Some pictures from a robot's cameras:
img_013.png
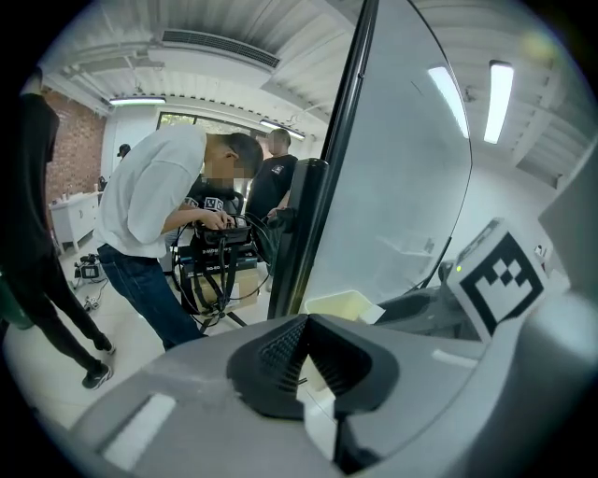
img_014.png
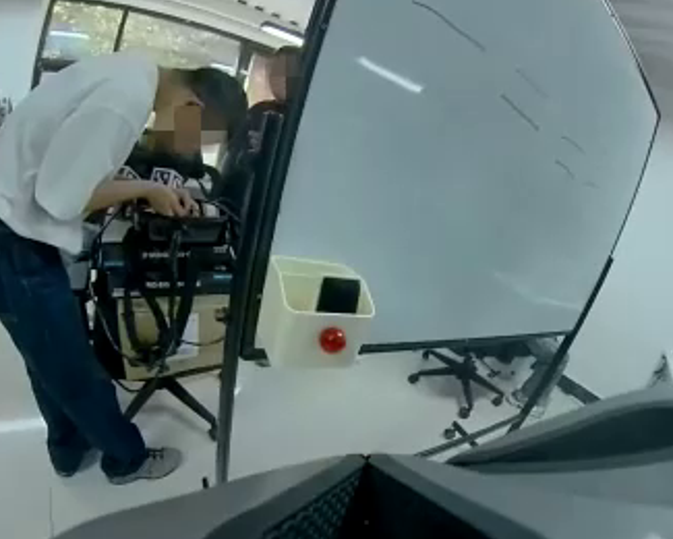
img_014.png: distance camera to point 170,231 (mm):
865
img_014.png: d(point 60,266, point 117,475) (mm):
797
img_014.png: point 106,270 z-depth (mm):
812
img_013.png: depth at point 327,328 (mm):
77
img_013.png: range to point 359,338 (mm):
62
